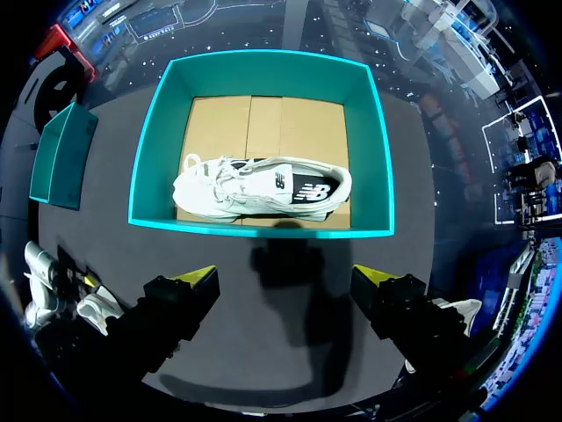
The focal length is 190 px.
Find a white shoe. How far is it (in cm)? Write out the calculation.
Position in the image: (261, 186)
Edge pixels: (261, 216), (262, 159)
Size in pixels = √((262 − 261)² + (216 − 159)²) = 57 px
Physical size ≈ 7.9 cm
Depth = focal length × physical size / size in pixels = 190 × 7.9 / 57 = 26.3 cm
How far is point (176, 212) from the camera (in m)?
0.332
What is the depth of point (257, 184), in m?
0.249
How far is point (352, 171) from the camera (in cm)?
35.0
